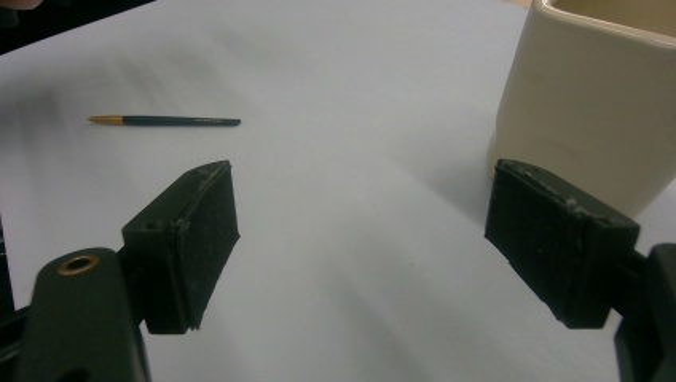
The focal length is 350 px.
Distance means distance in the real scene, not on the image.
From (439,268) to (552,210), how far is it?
0.11m

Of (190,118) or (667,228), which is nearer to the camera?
(667,228)

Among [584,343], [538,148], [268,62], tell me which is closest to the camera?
[584,343]

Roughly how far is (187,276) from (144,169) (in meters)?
0.23

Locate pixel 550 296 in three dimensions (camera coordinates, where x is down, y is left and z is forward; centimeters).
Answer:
(2.4, -5.0, 8.0)

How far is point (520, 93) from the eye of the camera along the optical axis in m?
0.16

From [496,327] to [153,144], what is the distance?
27.8cm

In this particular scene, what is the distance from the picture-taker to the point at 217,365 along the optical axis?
0.17m

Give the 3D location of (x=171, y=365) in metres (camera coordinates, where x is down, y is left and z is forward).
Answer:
(0.085, 0.081, 0.168)

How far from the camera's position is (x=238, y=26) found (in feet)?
1.36

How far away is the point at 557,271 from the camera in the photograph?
0.253 feet

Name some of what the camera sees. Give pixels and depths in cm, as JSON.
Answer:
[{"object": "pencil", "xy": [163, 121], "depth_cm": 30.0}, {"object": "cup", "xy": [592, 96], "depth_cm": 14.0}]

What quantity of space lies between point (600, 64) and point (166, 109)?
12.55 inches

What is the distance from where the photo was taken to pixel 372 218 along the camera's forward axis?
8.27 inches

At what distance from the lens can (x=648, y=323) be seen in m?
0.06

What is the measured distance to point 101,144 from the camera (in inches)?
11.62

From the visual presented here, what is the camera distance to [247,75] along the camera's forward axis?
0.34 meters

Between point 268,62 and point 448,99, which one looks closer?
point 448,99
